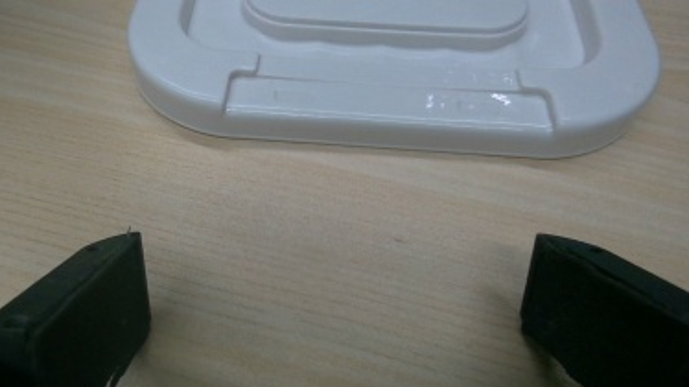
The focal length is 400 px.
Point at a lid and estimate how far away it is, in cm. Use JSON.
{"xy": [387, 91], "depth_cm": 11.7}
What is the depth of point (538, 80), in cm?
11.7
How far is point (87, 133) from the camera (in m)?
0.125
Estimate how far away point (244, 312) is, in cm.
9.9
